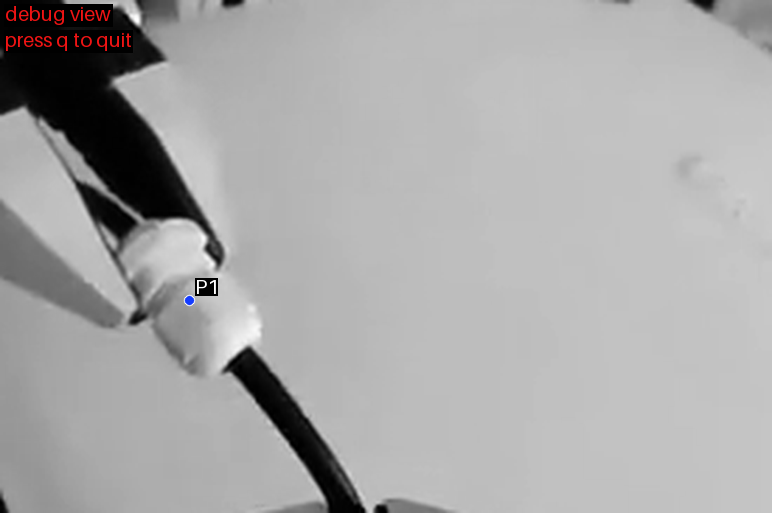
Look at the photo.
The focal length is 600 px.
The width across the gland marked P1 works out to 0.7 inches.
